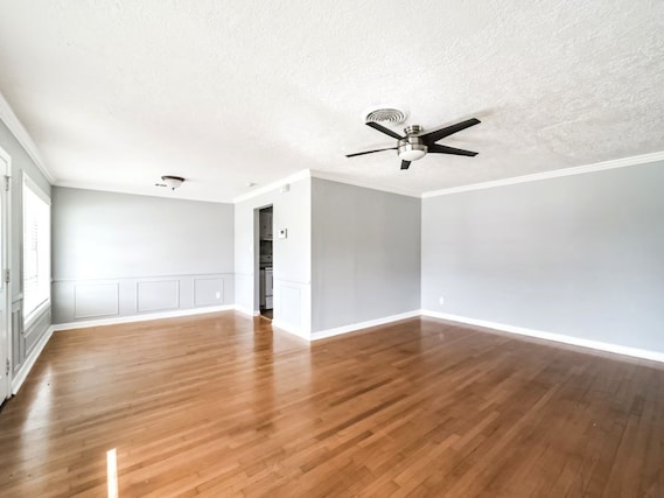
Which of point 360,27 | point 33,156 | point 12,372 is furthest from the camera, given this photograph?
point 33,156

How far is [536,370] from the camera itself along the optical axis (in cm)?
326

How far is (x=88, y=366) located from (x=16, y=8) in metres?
3.36

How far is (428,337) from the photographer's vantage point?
14.4 ft

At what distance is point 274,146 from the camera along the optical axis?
322 cm

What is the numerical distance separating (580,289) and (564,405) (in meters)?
2.26

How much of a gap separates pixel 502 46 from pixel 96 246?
6237 mm

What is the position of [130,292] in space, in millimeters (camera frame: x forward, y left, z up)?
(5358, 3724, -798)

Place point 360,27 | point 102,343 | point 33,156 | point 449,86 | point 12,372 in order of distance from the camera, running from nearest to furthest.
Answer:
1. point 360,27
2. point 449,86
3. point 12,372
4. point 33,156
5. point 102,343

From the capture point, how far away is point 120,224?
532cm

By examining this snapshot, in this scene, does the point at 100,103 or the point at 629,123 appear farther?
the point at 629,123

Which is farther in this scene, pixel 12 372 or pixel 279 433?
pixel 12 372

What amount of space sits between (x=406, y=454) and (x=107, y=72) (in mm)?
3132

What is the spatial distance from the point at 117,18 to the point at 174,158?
2326 millimetres

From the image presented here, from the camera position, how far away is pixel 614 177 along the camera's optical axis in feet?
12.5

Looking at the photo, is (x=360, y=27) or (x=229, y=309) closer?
(x=360, y=27)

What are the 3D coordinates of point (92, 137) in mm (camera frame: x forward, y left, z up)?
(2949, 2431, 1136)

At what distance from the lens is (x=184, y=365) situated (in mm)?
3317

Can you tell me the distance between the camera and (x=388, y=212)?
5.31m

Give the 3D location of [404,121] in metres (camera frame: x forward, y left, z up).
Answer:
(2.55, -0.63, 1.10)

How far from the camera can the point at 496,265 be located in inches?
193

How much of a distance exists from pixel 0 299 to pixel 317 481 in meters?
2.86

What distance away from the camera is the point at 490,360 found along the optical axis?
3504mm
